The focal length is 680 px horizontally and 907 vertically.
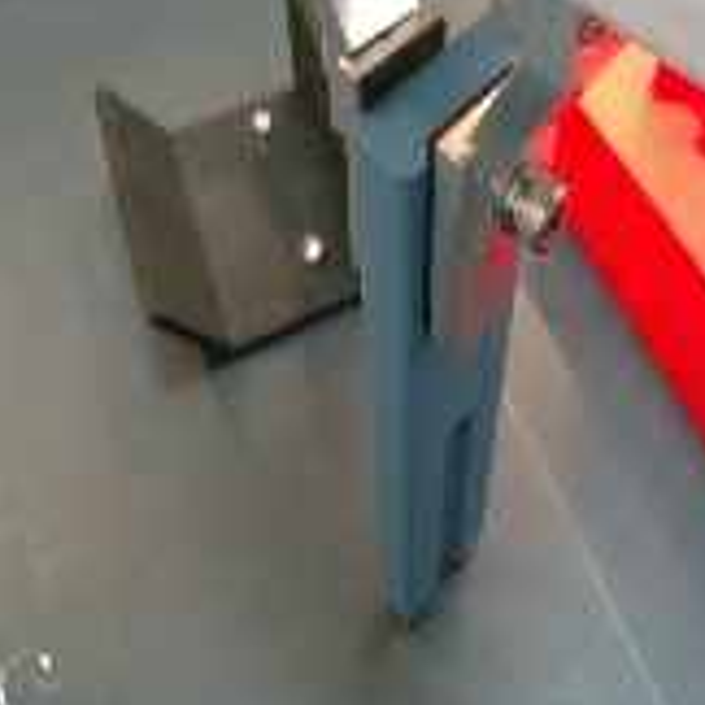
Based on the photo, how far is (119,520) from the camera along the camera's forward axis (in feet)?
0.89

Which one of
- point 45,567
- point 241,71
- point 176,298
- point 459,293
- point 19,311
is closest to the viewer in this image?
point 459,293

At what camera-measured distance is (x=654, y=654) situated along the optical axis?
0.754 ft

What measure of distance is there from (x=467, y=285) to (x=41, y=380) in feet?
0.74

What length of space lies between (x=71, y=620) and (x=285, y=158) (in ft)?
0.63

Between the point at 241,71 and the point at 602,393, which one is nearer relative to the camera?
the point at 602,393

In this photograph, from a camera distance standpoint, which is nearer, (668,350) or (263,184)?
(668,350)

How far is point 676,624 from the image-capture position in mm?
234

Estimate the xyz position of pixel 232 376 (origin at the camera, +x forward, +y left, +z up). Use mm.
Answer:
(300, 52, -8)

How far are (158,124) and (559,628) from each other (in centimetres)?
28.6

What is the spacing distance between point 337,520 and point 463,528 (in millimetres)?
50

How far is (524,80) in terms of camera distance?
0.12 m

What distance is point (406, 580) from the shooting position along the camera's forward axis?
23.0 centimetres

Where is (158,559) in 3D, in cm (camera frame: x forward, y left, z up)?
(26.1, 7.4, -6.0)

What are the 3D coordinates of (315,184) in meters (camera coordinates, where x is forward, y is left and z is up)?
(0.343, 0.018, 0.062)

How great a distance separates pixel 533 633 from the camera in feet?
0.78

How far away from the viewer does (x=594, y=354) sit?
0.960ft

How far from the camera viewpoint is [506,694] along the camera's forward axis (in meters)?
0.23

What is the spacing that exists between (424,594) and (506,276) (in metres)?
0.11

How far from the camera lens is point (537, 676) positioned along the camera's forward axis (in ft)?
0.75

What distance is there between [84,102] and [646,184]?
0.30 meters

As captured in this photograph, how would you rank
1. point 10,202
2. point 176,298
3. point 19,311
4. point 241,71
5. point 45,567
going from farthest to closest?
point 241,71 > point 10,202 > point 19,311 > point 176,298 > point 45,567

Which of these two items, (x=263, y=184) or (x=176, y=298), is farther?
(x=263, y=184)
